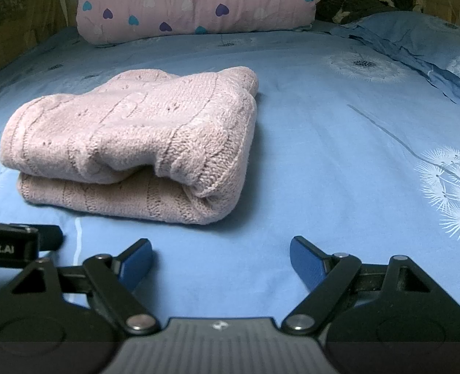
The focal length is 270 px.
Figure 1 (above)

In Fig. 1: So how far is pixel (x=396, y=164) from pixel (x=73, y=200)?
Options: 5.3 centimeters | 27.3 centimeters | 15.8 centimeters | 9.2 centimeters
27.3 centimeters

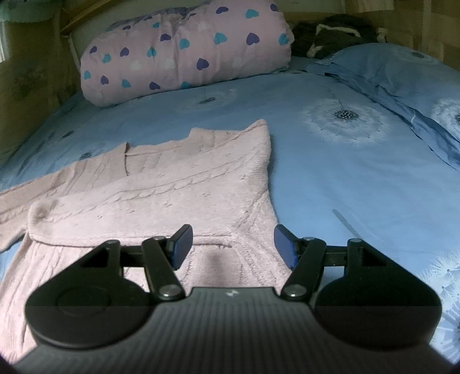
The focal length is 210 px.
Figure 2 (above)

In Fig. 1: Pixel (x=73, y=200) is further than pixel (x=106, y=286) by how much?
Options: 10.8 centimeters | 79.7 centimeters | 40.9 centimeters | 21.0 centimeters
10.8 centimeters

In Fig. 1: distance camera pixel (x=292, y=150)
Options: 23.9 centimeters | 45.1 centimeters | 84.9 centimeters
23.9 centimeters

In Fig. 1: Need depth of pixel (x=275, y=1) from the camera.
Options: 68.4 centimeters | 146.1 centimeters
68.4 centimeters

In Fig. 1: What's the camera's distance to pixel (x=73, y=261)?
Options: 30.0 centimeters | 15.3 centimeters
15.3 centimeters

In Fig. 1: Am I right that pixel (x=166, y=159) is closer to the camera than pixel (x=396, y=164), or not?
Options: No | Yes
Yes

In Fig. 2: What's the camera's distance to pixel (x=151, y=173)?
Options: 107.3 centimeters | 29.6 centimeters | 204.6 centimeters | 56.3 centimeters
29.6 centimeters

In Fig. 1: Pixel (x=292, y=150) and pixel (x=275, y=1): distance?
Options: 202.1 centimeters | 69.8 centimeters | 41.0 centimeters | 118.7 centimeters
69.8 centimeters

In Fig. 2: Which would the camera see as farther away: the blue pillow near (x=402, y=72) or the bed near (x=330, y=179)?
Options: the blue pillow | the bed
the blue pillow

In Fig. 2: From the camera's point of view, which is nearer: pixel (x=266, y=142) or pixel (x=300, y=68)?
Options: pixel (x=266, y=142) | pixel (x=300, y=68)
pixel (x=266, y=142)

